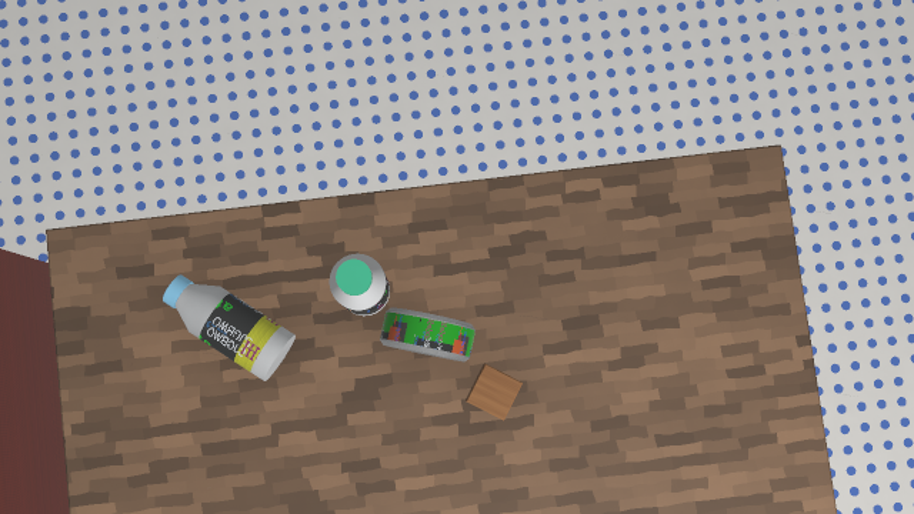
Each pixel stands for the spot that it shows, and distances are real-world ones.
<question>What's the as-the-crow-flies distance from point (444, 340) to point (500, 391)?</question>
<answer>around 8.1 cm</answer>
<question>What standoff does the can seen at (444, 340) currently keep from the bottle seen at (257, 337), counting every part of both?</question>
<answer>around 8.1 cm</answer>
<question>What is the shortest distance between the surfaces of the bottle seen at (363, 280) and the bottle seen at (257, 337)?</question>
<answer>around 5.2 cm</answer>
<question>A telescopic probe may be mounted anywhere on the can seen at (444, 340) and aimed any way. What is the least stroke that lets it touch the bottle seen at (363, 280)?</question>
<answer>around 0.7 cm</answer>
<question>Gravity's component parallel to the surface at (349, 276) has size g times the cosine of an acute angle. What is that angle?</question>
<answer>around 90°</answer>
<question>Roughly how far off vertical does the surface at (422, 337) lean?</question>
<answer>around 85°</answer>
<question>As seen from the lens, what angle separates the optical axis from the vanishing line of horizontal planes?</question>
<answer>around 84°</answer>
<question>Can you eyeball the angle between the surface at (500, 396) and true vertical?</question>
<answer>around 90°</answer>
